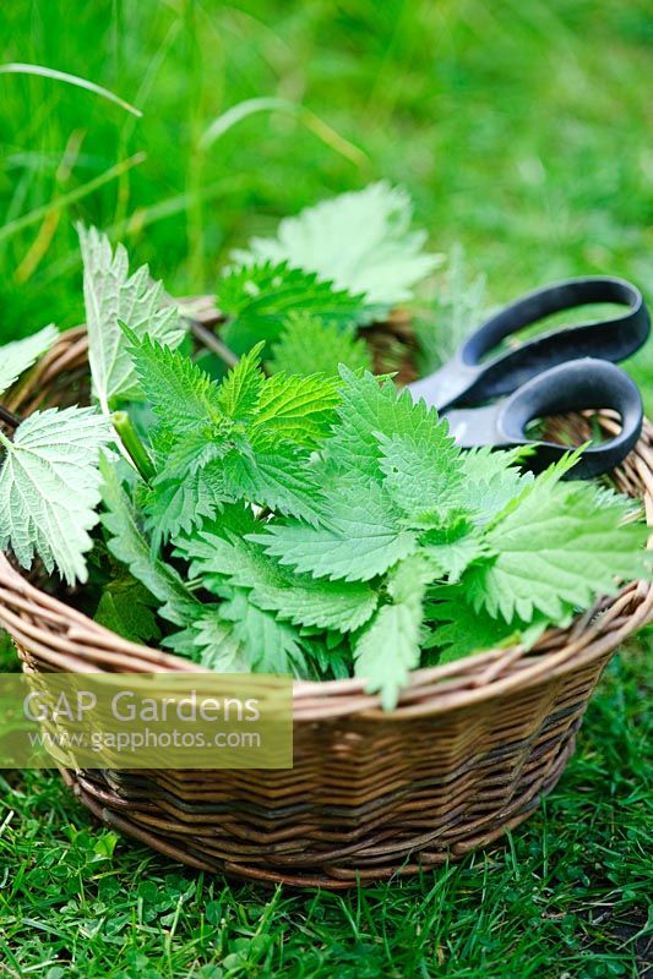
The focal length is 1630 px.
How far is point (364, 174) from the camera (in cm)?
102.4
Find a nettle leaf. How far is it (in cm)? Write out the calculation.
Location: (354, 242)
Opposite edges: (237, 252), (440, 257)
Size in pixels = sqrt((440 - 237)^2 + (257 - 252)^2) = 203 px
Physical size: about 9.7 cm
Depth = focal length * physical size / size in pixels = 1630 * 9.7 / 203 = 77.9 cm
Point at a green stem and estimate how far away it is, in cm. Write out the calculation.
Location: (134, 444)
Opposite edges: (115, 411), (151, 479)
Size in pixels = sqrt((151 - 115)^2 + (479 - 411)^2) = 77 px
Physical size: about 2.9 cm
Depth = focal length * physical size / size in pixels = 1630 * 2.9 / 77 = 61.4 cm
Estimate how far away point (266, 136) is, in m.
1.03
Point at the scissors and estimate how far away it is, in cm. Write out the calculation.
Location: (545, 373)
Opposite edges: (442, 413), (648, 332)
Size in pixels = sqrt((648 - 442)^2 + (413 - 332)^2) = 221 px
Physical size: about 9.4 cm
Depth = focal length * physical size / size in pixels = 1630 * 9.4 / 221 = 69.3 cm
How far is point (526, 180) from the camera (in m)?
1.04
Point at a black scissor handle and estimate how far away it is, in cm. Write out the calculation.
Location: (551, 343)
Opposite edges: (453, 372), (642, 299)
Size in pixels = sqrt((642 - 453)^2 + (372 - 299)^2) = 203 px
Physical size: about 8.8 cm
Depth = focal length * physical size / size in pixels = 1630 * 8.8 / 203 = 70.7 cm
